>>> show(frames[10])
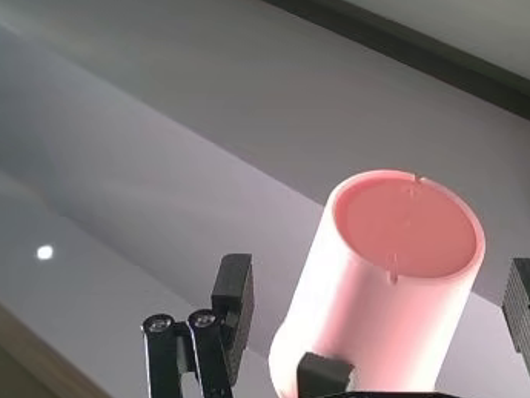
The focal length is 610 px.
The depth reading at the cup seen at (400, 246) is 17.9 cm.
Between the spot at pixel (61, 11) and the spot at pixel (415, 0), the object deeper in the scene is the spot at pixel (61, 11).
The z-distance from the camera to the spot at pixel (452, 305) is 18.3 cm.
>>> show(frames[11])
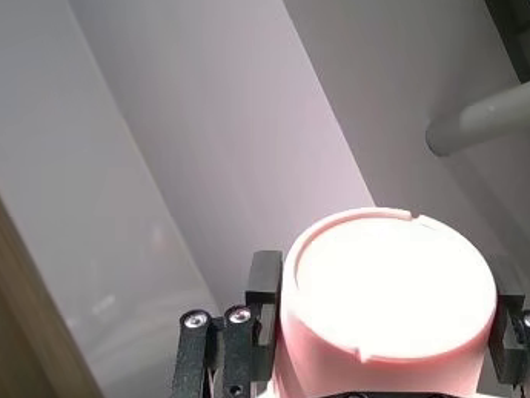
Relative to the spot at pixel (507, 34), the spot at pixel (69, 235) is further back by 15.4 cm.
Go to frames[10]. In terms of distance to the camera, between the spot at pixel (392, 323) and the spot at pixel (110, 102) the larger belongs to the spot at pixel (110, 102).
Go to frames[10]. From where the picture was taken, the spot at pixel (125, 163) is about 109.6 cm away.
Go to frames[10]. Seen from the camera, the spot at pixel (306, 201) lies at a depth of 81.4 cm.
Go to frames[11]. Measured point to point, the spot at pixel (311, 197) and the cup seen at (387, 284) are 60.6 cm apart.
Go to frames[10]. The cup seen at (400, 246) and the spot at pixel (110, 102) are 88.7 cm apart.
